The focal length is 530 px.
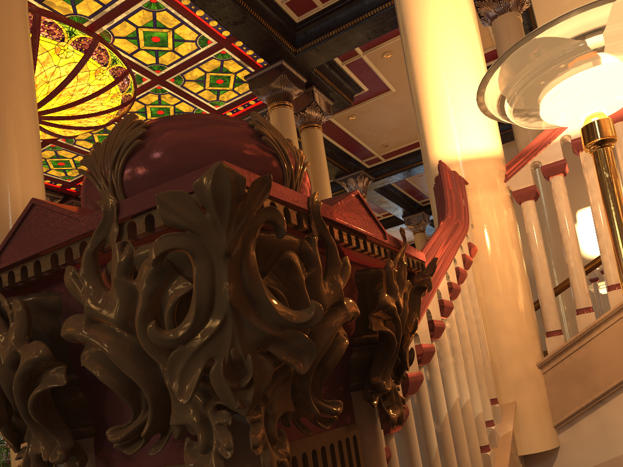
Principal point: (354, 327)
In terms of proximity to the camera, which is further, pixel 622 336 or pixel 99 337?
pixel 622 336

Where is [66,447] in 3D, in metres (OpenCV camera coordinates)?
(-0.28, 0.12, 0.52)

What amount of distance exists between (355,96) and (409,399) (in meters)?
8.97

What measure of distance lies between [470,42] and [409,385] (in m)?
1.79

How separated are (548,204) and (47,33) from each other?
6254mm

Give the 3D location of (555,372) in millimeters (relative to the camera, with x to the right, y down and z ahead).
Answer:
(816, 180, 2131)

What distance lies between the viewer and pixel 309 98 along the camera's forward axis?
318 inches

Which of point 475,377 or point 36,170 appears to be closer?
point 475,377

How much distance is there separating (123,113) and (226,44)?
7.36ft

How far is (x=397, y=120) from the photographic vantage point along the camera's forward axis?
10267 millimetres

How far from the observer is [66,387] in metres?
0.57

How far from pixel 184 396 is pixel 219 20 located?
23.7 ft

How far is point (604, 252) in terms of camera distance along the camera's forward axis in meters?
2.09

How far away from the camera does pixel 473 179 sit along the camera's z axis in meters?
2.19

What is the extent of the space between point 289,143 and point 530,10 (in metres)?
8.19

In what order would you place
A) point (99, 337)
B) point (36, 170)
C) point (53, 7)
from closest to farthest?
point (99, 337) → point (36, 170) → point (53, 7)

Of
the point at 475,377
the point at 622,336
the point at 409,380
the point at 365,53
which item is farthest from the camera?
the point at 365,53

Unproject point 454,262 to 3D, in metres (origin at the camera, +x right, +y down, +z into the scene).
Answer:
(0.34, -0.22, 1.81)

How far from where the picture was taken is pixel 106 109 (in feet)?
25.2

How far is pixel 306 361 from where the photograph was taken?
49 centimetres

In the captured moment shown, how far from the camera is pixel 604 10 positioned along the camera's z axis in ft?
3.90

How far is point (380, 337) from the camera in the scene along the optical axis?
0.67 metres

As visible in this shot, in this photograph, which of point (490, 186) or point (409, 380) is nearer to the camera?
point (409, 380)
